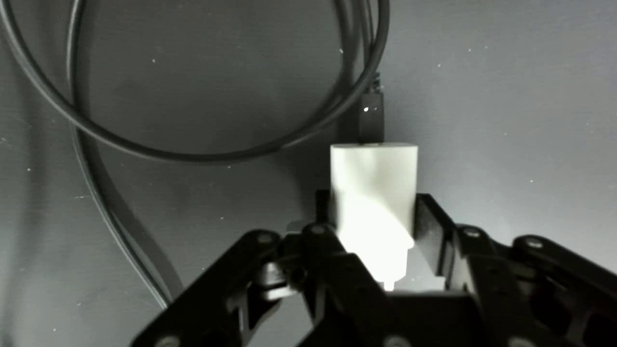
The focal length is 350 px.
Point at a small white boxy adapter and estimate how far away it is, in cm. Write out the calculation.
Location: (373, 169)
Edge pixels: (335, 216), (413, 216)
Apparent size = 413 - 335 = 78 px
Real size: about 3.6 cm
Distance from the camera = focal length * real size / apparent size = 350 * 3.6 / 78 = 16.2 cm
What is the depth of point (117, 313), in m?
0.206
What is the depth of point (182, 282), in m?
0.204
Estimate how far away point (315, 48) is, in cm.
18.3
